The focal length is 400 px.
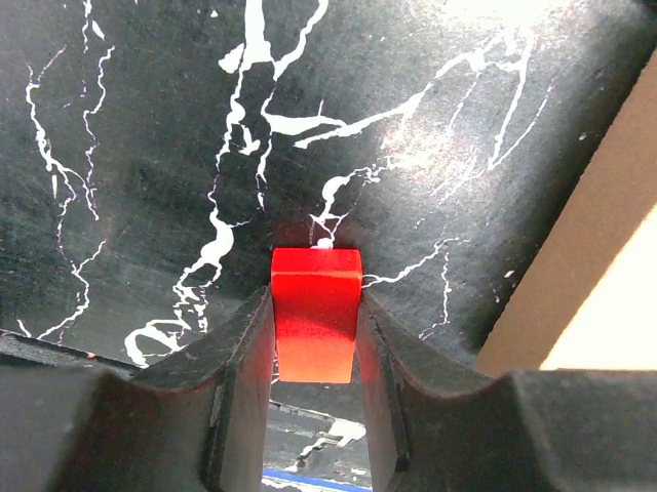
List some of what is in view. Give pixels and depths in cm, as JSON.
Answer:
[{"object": "small red block", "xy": [316, 313], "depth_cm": 13.7}]

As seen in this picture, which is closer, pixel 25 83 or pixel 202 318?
pixel 25 83

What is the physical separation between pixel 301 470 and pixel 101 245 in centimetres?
18.6

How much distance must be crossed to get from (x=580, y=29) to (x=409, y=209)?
0.207ft

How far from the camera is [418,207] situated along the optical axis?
12.9cm

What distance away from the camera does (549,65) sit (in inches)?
4.06

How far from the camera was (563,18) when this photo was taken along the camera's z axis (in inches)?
3.81

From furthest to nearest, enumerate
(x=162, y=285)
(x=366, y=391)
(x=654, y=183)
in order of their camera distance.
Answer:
(x=162, y=285)
(x=366, y=391)
(x=654, y=183)

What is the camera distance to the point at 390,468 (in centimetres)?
7.9

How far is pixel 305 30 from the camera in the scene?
9.7 cm

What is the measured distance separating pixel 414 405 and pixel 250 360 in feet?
0.154

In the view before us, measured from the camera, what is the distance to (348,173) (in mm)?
121

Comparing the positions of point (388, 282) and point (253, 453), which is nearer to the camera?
point (253, 453)

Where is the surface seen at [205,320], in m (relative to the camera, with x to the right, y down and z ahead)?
(-0.045, 0.028, 0.158)

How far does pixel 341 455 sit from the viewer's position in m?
0.235

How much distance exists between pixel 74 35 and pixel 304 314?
10.1 centimetres

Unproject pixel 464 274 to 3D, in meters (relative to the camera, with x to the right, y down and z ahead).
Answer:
(0.052, 0.009, 0.147)

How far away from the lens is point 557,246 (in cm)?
12.7
